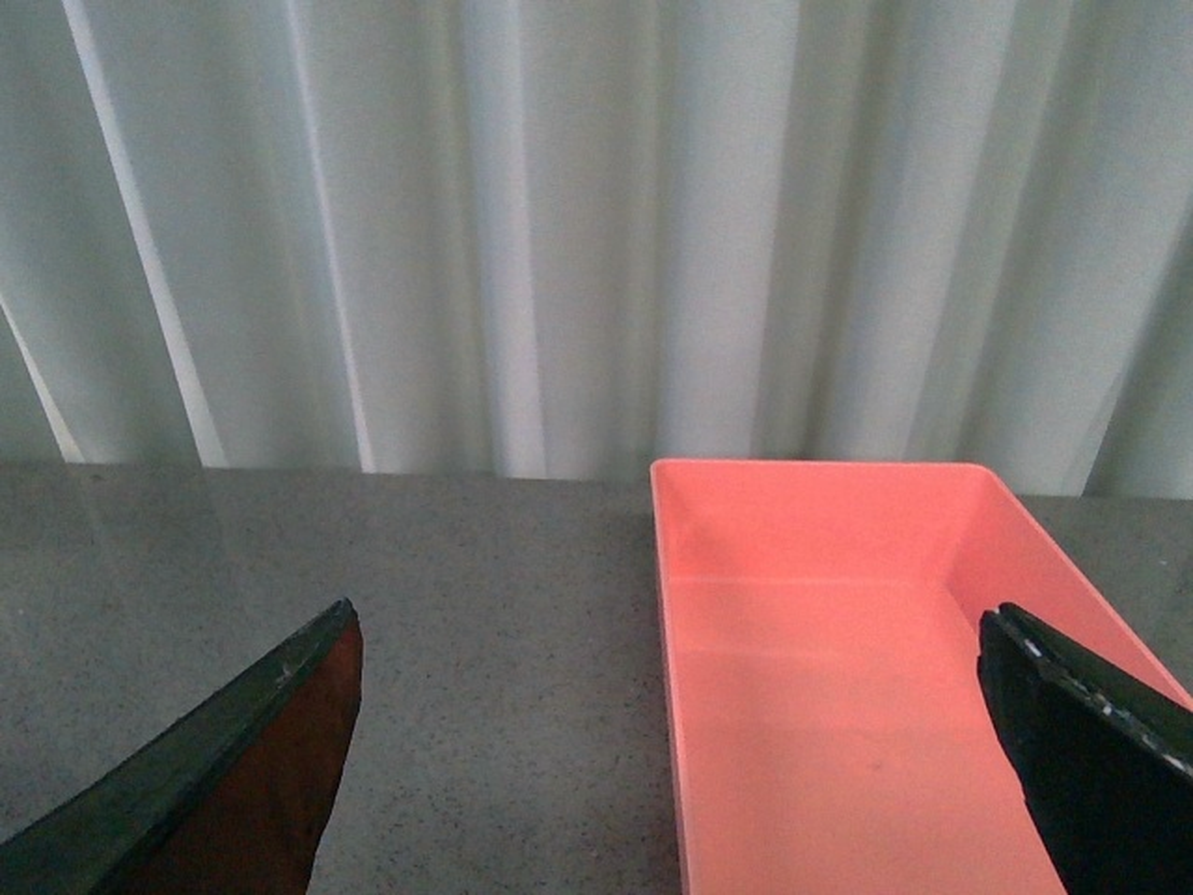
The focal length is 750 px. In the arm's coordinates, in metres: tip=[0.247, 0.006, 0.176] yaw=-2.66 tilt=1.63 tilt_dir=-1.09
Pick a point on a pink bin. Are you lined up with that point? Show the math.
Pink bin: at (837, 672)
Going straight down, the gripper lands: below the picture
Offset right in the picture ≈ 0.145 m
Offset up in the picture ≈ 0.294 m
Picture right, in the arm's axes = (cos(yaw), sin(yaw)) = (cos(-2.66), sin(-2.66)) = (-0.886, -0.463)
Picture up, in the arm's axes = (-sin(yaw), cos(yaw)) = (0.463, -0.886)
Move = offset right × picture right + offset up × picture up = 0.145 × (-0.886, -0.463) + 0.294 × (0.463, -0.886) = (0.008, -0.328) m
New position = tip + move = (0.247, 0.006) + (0.008, -0.328) = (0.255, -0.322) m
Length of the move = √(0.008² + (-0.328)²) = 0.328 m
Lined up (within 0.02 m)? 0.328 ≥ 0.02, so no
